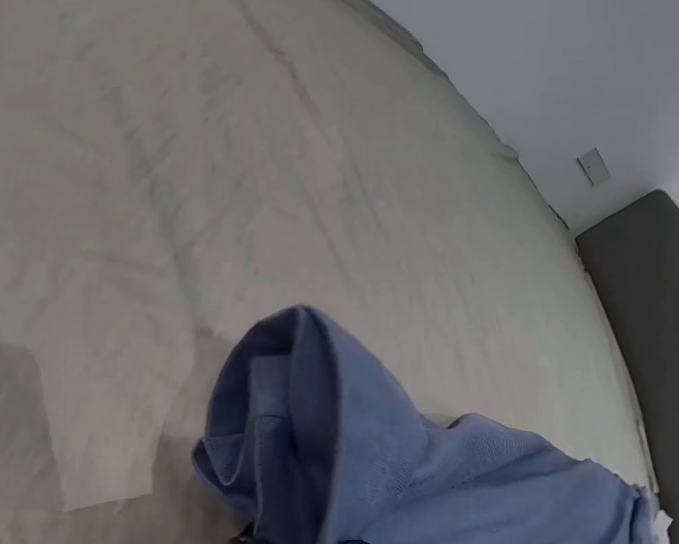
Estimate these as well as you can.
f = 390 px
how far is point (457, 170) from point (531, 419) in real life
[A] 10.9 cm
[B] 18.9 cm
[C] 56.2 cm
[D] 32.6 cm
D
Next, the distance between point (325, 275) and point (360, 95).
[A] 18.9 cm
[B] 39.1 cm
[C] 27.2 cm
C
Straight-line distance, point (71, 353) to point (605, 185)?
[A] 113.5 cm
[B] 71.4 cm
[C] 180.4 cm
C
